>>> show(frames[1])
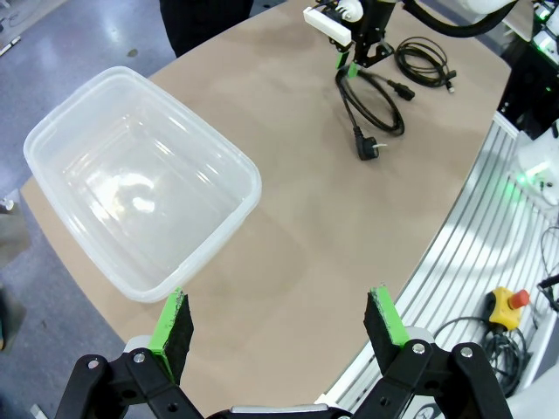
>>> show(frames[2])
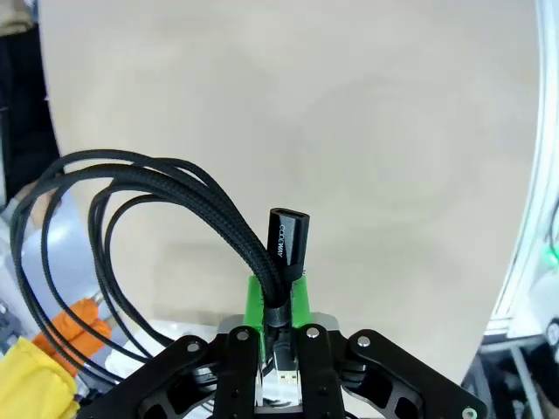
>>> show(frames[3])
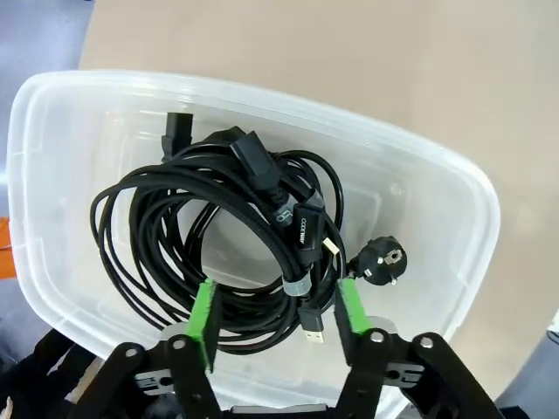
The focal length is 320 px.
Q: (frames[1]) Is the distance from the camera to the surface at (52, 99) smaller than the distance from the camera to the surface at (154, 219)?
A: No.
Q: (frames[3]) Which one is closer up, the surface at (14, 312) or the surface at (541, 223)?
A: It looks like the surface at (541, 223) is nearer.
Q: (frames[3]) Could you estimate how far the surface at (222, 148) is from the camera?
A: Close to 19.7 cm.
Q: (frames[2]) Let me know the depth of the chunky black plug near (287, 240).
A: Maybe 13.7 cm.
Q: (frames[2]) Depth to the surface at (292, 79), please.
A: Approximately 27.8 cm.
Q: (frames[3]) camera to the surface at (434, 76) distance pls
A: It's 22.2 cm away.
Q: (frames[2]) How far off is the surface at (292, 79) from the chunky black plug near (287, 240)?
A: That's roughly 19.8 cm.
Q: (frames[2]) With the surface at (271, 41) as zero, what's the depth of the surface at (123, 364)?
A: By about 13.1 cm.
